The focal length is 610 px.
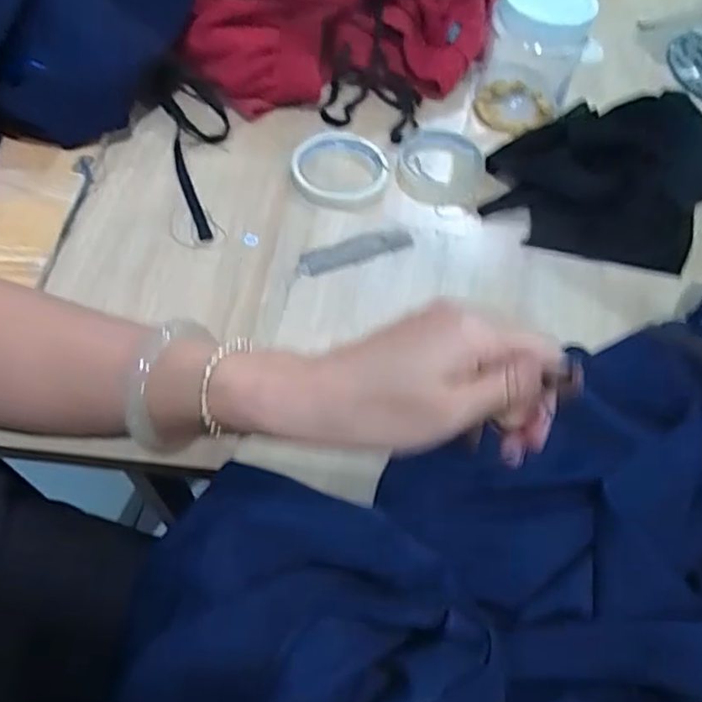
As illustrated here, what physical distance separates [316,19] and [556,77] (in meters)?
0.27

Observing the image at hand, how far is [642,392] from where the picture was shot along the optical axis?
0.41 metres

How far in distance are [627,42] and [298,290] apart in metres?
0.64

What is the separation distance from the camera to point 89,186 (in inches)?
23.13

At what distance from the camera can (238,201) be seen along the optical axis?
591 millimetres

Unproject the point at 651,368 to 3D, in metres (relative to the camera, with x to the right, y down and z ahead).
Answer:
(0.208, 0.013, 0.418)

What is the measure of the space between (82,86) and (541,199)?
0.44 metres

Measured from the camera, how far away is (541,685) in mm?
329

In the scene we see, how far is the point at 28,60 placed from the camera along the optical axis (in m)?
0.55

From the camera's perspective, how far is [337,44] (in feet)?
2.13

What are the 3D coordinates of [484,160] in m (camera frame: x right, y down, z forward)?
(0.138, -0.192, 0.630)

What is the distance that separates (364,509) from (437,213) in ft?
1.13

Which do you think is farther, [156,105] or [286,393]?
[156,105]

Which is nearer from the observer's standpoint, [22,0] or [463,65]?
[22,0]

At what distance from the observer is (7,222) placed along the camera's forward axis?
558mm

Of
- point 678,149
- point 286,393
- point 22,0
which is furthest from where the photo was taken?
point 678,149

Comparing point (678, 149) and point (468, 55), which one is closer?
point (678, 149)

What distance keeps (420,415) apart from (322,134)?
18.20 inches

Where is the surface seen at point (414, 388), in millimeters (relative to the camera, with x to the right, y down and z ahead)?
(27, 16, 256)

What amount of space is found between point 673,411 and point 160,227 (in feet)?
1.48

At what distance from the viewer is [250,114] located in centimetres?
65.9

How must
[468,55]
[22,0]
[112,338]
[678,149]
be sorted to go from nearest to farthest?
[112,338], [22,0], [678,149], [468,55]

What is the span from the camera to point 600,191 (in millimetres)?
608
